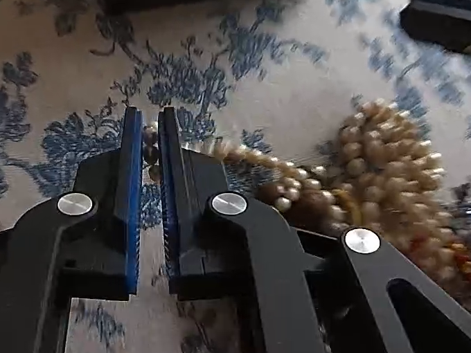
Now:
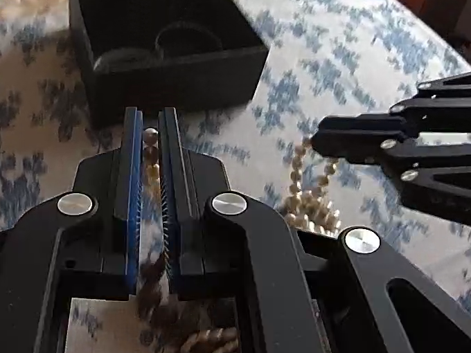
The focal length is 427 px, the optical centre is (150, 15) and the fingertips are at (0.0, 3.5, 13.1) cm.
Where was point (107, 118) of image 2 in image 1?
[125, 0]
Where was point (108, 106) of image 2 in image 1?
out of view
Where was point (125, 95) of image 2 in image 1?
out of view
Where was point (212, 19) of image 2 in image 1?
out of view
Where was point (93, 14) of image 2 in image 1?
out of view
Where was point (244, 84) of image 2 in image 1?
out of view
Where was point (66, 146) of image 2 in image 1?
[67, 41]
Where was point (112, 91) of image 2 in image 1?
out of view
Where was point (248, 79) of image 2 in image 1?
out of view
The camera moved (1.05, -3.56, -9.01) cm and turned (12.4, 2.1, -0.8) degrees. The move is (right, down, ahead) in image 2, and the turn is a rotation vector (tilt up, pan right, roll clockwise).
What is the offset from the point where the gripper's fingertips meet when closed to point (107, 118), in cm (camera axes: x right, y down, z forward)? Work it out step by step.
Match in image 1: (125, 0)
Lens distortion: too large to triangulate
Depth by eye ≈ 29.0 cm
Right of the camera ≈ -3.0 cm
Down from the camera ≈ 7.2 cm
Offset = (right, down, depth) - fingertips = (-3.0, 7.2, 29.0) - (0.0, 3.5, 13.1) = (-3.0, 3.7, 15.9) cm
Is that point where the fingertips would close? no
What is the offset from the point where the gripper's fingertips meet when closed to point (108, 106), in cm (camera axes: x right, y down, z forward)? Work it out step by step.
Match in image 1: out of view, so can't triangulate
Depth by eye ≈ 28.3 cm
Right of the camera ≈ -2.9 cm
Down from the camera ≈ 6.2 cm
Offset = (right, down, depth) - fingertips = (-2.9, 6.2, 28.3) - (0.0, 3.5, 13.1) = (-2.9, 2.7, 15.2) cm
Is that point where the fingertips would close? no
